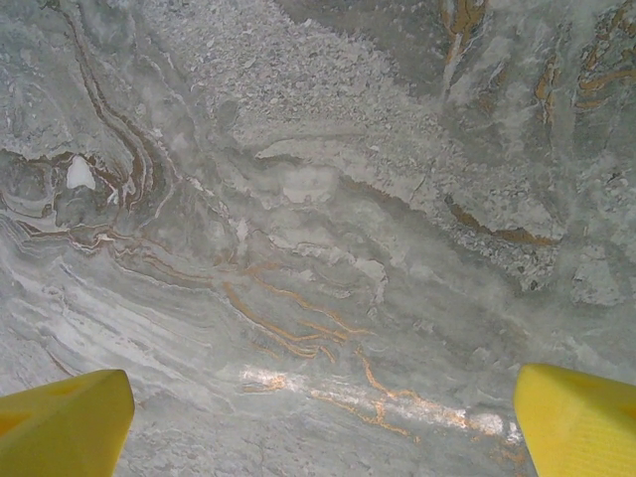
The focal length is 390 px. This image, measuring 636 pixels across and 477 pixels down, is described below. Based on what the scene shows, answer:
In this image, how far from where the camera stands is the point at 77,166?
0.680ft

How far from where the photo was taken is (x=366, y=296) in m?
0.155

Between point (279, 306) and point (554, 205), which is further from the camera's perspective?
point (279, 306)

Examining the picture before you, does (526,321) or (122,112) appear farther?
(122,112)

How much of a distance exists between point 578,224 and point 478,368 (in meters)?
0.061

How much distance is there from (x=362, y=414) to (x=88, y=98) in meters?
0.205

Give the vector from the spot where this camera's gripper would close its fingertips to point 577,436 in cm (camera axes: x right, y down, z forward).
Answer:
(4.8, 0.2, -2.0)

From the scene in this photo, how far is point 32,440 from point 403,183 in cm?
12.7

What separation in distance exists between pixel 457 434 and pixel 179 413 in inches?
5.26

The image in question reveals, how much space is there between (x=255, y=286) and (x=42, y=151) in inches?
5.98

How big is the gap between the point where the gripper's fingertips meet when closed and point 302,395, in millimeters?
83

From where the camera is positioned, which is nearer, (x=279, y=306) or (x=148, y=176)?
(x=279, y=306)

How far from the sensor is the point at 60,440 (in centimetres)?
7.0

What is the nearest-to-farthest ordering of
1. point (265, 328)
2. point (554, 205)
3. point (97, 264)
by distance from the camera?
point (554, 205) → point (265, 328) → point (97, 264)

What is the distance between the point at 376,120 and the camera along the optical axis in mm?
148

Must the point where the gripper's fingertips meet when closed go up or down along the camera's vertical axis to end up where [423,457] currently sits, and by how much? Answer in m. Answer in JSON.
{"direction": "down", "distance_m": 0.051}

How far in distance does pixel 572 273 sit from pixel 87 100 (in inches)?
9.19

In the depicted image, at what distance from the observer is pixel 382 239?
0.151 m

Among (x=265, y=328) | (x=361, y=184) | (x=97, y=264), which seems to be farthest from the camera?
(x=97, y=264)

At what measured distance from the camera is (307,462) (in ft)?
0.561

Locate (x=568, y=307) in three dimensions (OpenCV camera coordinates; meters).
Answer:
(0.084, 0.023, 0.130)

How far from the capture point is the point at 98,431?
0.268ft

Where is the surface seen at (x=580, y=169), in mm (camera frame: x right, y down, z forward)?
(85, -23, 126)

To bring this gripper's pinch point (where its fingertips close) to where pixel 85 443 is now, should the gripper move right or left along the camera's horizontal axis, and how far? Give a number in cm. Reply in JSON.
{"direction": "left", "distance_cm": 4.8}

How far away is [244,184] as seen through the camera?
171mm

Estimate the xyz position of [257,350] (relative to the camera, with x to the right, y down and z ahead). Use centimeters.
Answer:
(-2.8, 5.0, 17.6)

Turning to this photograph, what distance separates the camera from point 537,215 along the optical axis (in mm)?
131
